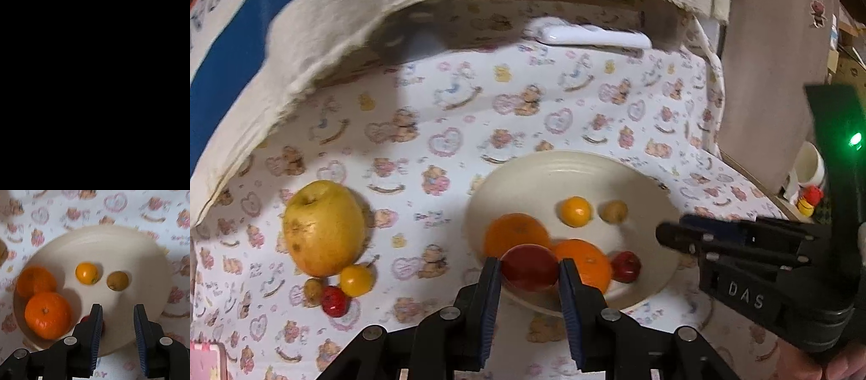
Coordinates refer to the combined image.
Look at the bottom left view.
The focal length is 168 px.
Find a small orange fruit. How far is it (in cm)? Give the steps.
Location: (87, 273)
Opposite edges: (87, 262), (87, 285)
Span in pixels = 285 - 262 = 23 px
Physical span ≈ 2.7 cm
Depth = focal length · physical span / span in pixels = 168 · 2.7 / 23 = 19.7 cm
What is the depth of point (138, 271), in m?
0.21
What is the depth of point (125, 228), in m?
0.24
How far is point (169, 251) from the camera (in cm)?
23.3
